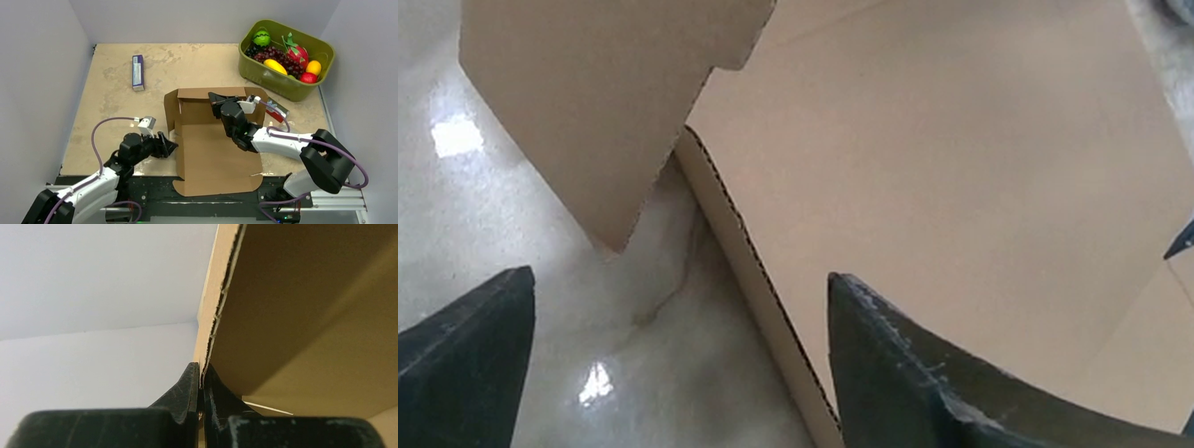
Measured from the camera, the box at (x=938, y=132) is 27.6 cm away.
